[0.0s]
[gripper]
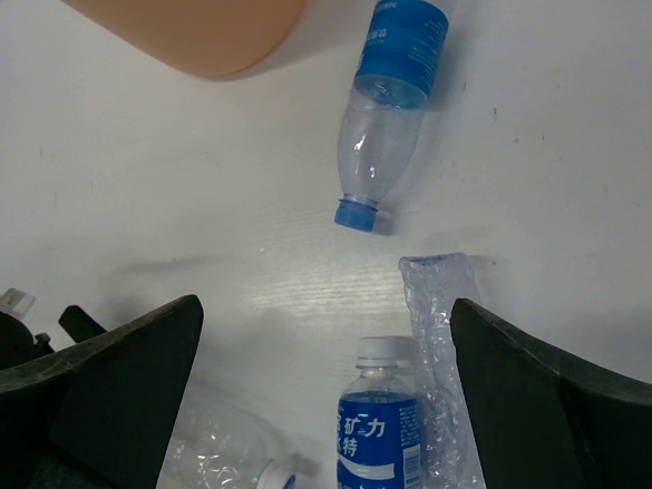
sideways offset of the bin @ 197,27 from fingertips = Left: 11.6 cm.
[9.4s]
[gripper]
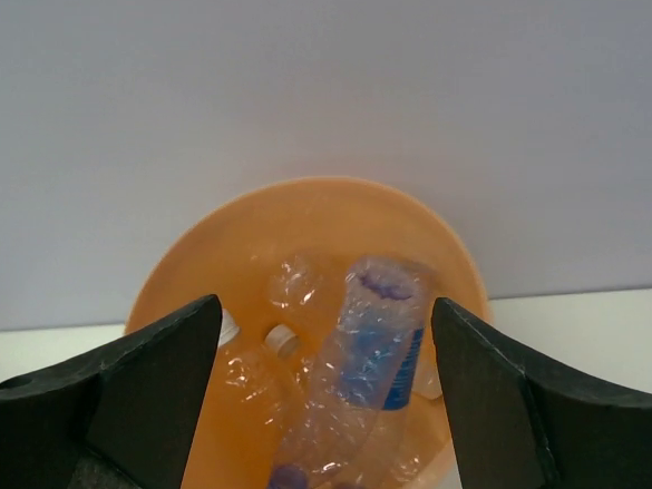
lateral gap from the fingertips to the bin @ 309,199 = Left: 1.9 cm.
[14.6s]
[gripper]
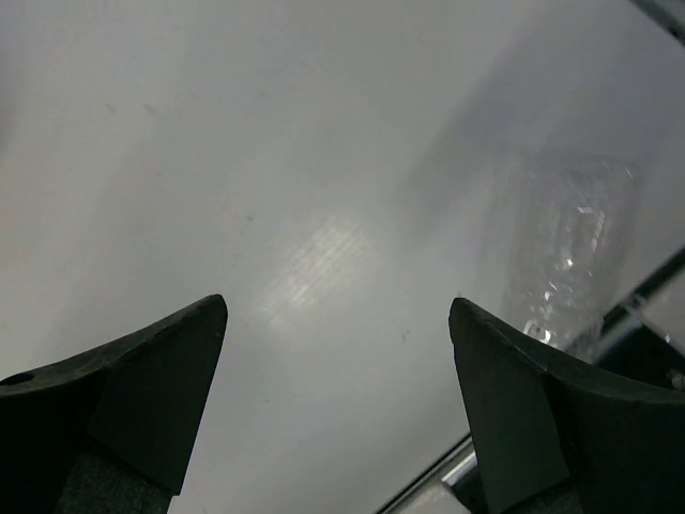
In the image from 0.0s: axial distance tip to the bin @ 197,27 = 29.6 cm.
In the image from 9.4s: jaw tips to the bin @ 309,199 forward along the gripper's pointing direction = 16.2 cm.
